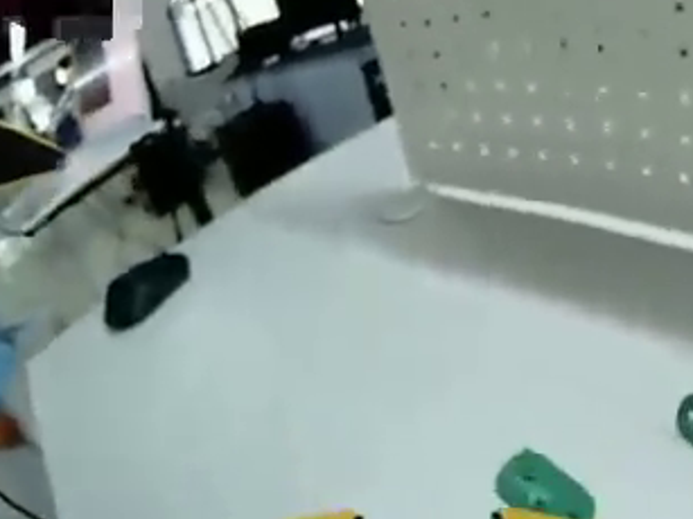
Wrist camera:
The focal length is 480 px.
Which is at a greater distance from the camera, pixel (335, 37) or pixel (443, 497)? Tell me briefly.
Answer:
It's pixel (335, 37).
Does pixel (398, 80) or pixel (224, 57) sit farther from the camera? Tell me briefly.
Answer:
Pixel (224, 57) is further.
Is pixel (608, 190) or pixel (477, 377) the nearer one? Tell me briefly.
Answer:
Pixel (477, 377) is nearer the lens.
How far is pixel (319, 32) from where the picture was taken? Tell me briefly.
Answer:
Estimated at 276.5 centimeters.
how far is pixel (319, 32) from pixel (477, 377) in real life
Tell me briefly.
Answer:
294.7 centimeters or so.
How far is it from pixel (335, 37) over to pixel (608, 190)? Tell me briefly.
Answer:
Estimated: 284.6 centimeters.
